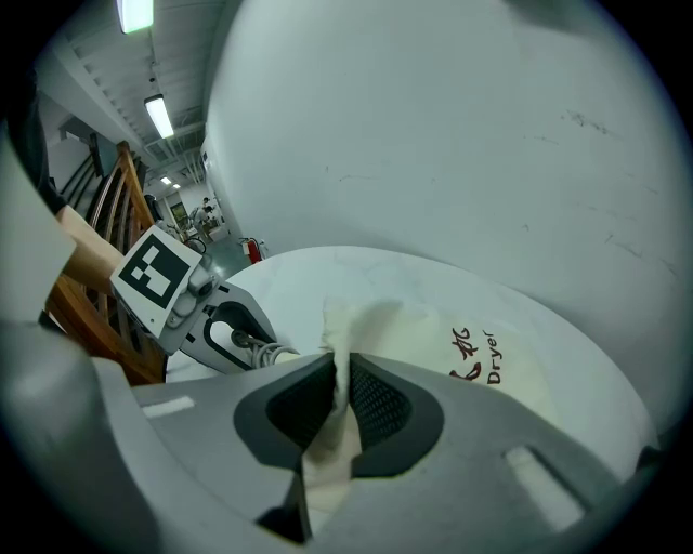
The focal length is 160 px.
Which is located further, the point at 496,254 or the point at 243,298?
the point at 496,254

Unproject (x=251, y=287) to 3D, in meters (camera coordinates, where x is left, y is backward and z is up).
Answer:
(0.242, -0.382, -0.030)

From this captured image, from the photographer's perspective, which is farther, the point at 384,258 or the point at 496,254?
the point at 384,258

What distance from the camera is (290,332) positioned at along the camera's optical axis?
0.845 ft

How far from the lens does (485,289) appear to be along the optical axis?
25.4 cm

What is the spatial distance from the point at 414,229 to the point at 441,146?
0.594 feet

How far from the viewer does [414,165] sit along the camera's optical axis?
27.3 centimetres

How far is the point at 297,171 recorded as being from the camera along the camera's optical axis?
1.802 ft

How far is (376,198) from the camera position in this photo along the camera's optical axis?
0.38 metres

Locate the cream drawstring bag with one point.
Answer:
(433, 344)

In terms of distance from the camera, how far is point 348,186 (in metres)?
0.42

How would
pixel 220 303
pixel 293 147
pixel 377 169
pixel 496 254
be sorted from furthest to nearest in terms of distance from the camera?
pixel 293 147 > pixel 377 169 > pixel 496 254 > pixel 220 303

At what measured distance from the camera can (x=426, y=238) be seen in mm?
340

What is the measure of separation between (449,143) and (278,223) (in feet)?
3.13

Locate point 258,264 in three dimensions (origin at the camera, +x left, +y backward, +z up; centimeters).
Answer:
(27.7, -47.5, 3.5)

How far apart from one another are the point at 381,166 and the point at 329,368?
15.43 inches

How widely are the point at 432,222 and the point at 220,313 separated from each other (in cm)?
39.7

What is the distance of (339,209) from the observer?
49.7 centimetres
